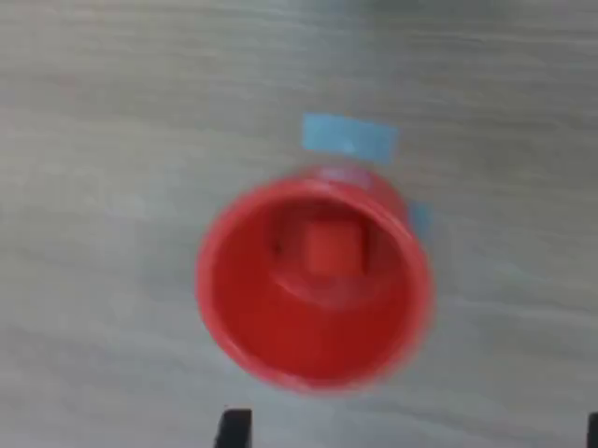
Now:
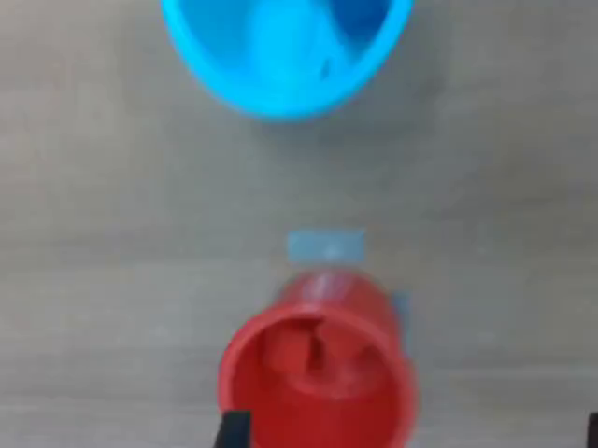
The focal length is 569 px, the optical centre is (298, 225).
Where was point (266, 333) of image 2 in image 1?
[263, 219]
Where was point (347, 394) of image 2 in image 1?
[342, 303]
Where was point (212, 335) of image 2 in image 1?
[198, 214]
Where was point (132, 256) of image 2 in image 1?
[117, 103]
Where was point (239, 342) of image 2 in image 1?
[235, 211]
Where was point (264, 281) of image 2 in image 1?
[270, 159]
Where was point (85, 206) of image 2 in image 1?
[68, 31]
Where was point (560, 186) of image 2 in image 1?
out of view
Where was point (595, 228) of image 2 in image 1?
out of view
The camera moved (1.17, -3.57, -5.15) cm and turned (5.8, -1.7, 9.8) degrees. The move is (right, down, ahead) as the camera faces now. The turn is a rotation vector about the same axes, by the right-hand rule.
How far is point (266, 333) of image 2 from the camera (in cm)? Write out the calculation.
Match in image 1: (263, 219)
Lens distortion: small
With the camera's turn undone = (263, 219) rotated by (-5.8, 1.7, -9.8) degrees = (284, 281)
Parallax in y = 281 − 333 = -52 px
Pixels from centre = 281 − 225 = 56 px
Depth = (focal length × move down − pixels from centre × move ahead) / parallax = (569 × (-3.57) − 56 × (-5.15)) / (-52) = (-2031.33 − (-288.4)) / (-52) = -1742.93 / (-52) = 33.5 cm
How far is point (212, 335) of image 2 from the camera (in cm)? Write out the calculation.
Match in image 1: (198, 214)
Lens distortion: small
With the camera's turn undone = (198, 214) rotated by (-5.8, 1.7, -9.8) degrees = (219, 287)
Parallax in y = 287 − 335 = -48 px
Pixels from centre = 287 − 225 = 62 px
Depth = (focal length × move down − pixels from centre × move ahead) / parallax = (569 × (-3.57) − 62 × (-5.15)) / (-48) = (-2031.33 − (-319.3)) / (-48) = -1712.03 / (-48) = 35.7 cm
